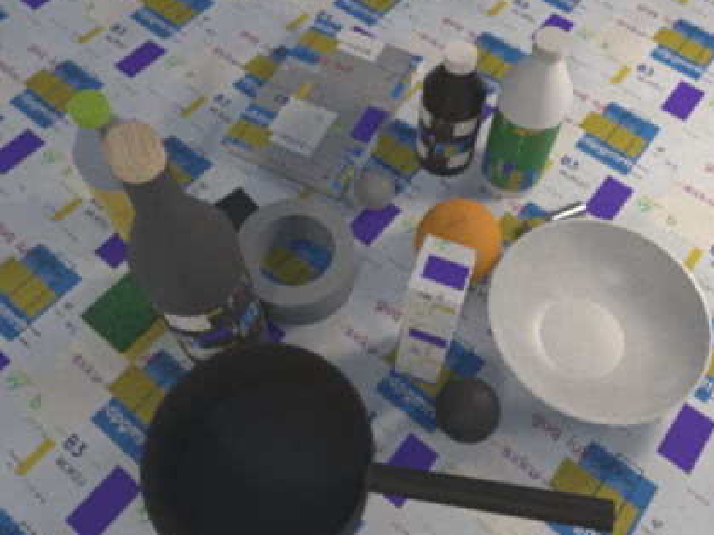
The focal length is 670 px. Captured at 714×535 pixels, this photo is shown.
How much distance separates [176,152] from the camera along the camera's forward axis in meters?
0.738

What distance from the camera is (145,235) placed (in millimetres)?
425

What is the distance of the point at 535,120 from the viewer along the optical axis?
59.0 cm

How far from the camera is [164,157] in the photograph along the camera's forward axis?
38.0cm

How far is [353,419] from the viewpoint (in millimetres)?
580

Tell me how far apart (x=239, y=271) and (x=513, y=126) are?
0.291m

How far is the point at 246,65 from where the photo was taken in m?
0.796

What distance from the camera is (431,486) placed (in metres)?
0.474

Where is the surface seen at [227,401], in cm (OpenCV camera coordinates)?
(-11.5, 11.9, 60.6)

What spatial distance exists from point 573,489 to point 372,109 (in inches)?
17.01

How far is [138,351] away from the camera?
2.037 ft

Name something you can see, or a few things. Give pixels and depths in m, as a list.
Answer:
- bottle (527,118): 0.590 m
- pot (293,469): 0.578 m
- box (431,307): 0.471 m
- bowl (600,321): 0.636 m

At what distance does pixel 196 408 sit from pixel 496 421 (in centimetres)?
25.1

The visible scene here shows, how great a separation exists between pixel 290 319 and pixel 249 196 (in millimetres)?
141

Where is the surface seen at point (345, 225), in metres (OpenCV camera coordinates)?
(-0.011, -0.040, 0.637)

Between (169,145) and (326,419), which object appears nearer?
(326,419)
